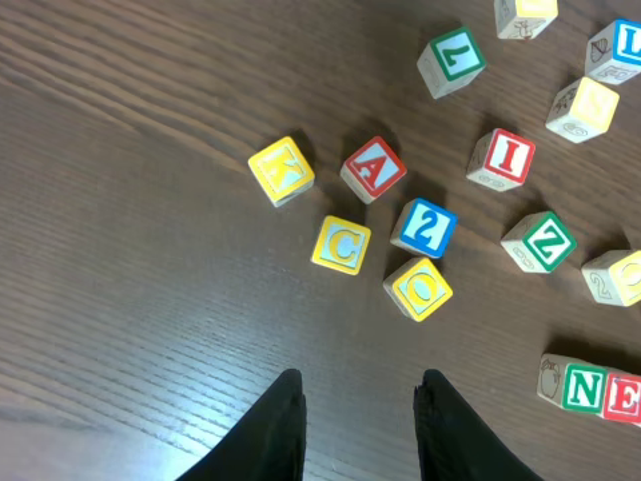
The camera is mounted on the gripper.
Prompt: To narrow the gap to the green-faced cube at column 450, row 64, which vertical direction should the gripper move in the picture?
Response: up

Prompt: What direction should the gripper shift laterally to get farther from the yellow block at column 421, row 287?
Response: left

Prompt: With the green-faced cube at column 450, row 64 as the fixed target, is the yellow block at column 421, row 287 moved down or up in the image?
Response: up

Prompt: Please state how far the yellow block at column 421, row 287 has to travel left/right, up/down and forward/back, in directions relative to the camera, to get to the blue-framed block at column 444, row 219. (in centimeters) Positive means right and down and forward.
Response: [+1.5, -4.2, +0.3]

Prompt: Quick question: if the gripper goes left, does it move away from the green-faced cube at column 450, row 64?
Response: yes

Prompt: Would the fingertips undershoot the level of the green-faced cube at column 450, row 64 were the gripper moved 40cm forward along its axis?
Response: no

